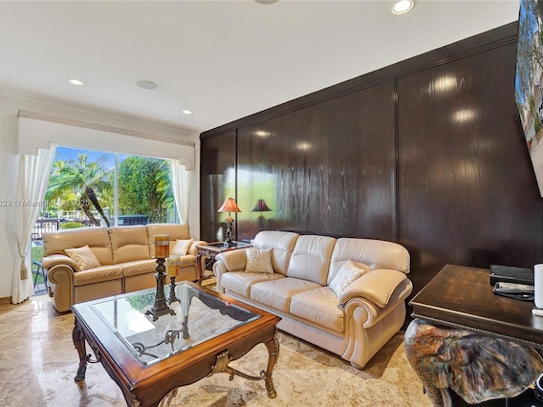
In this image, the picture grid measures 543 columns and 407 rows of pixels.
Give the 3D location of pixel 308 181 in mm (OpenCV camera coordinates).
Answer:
(495, -301, 3440)

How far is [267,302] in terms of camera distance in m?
2.56

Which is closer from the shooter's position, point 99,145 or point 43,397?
point 43,397

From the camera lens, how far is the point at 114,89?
3.26m

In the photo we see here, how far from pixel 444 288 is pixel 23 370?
3095mm

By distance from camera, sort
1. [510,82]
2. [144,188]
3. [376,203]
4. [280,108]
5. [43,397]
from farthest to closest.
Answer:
[144,188], [280,108], [376,203], [510,82], [43,397]

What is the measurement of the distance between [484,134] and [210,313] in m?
2.67

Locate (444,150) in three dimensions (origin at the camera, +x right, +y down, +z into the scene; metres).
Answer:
(1.61, -0.49, 2.37)

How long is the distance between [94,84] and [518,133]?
14.2 feet

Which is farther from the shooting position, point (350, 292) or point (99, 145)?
point (99, 145)

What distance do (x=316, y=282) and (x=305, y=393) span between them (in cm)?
115

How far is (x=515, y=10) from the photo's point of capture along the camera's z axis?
6.17 ft

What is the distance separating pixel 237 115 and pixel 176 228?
7.42 feet

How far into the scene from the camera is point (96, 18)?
199 cm

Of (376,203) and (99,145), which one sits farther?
(99,145)

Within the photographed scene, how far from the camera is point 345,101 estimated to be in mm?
3066

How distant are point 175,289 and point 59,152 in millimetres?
3234

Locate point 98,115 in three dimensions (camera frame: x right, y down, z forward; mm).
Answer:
(-2754, -1411, 4120)

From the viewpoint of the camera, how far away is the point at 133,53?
2438 millimetres

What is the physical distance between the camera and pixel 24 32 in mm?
2153

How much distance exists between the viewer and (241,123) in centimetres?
438

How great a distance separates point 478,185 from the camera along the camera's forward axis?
7.23 ft

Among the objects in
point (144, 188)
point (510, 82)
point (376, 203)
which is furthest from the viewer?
point (144, 188)
